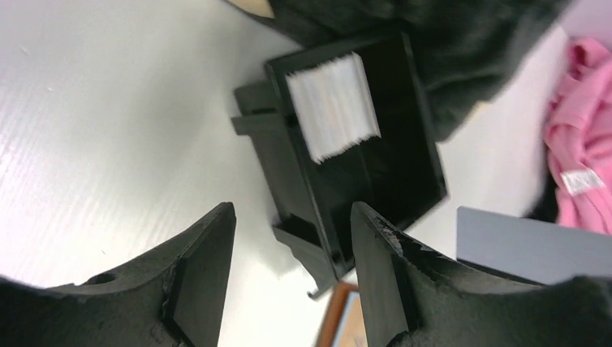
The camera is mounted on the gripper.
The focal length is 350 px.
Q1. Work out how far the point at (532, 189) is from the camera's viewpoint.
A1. About 522 millimeters.

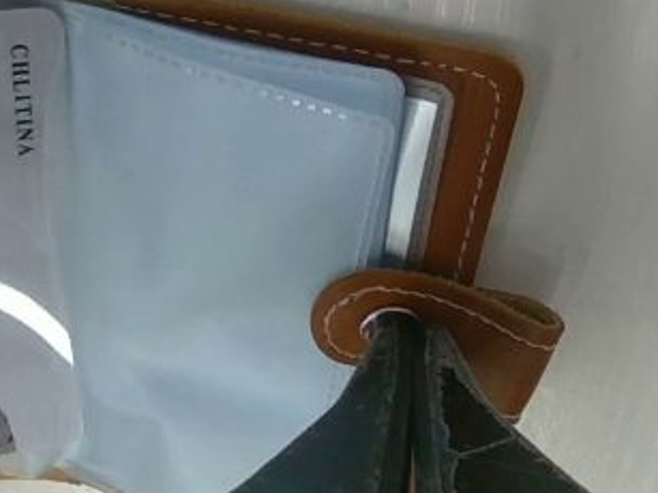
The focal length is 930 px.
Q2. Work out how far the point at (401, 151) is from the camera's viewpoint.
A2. About 131 millimeters.

